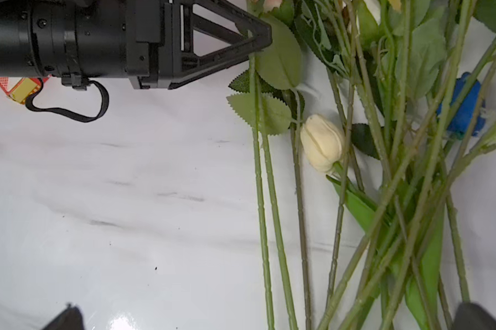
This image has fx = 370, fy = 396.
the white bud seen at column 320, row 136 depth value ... 29 cm.
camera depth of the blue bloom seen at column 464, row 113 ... 27 cm.
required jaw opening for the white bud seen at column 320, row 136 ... 4 cm.
